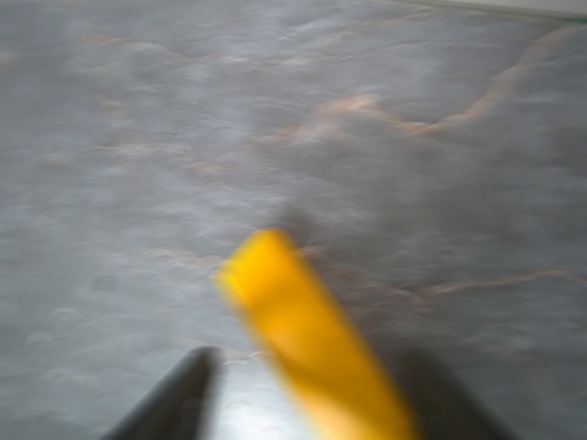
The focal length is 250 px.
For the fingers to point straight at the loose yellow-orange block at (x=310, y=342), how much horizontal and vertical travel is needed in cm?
Left 0.2 centimetres; up 1.3 centimetres

